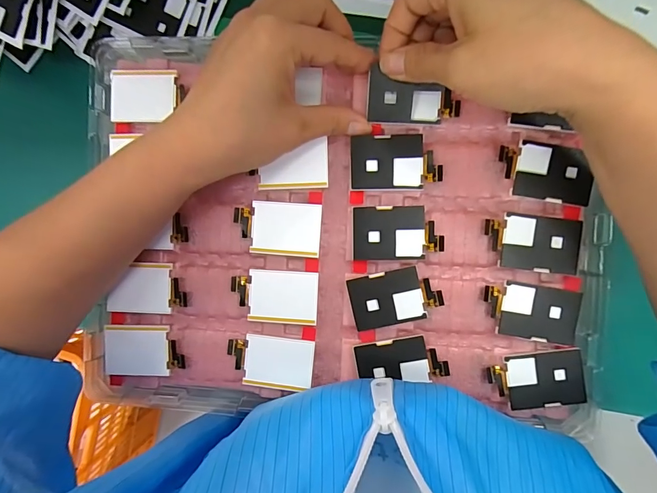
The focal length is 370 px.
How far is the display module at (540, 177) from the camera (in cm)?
23.2
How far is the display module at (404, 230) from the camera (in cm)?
24.1
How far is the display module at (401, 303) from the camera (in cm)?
24.3
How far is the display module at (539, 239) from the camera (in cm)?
23.5
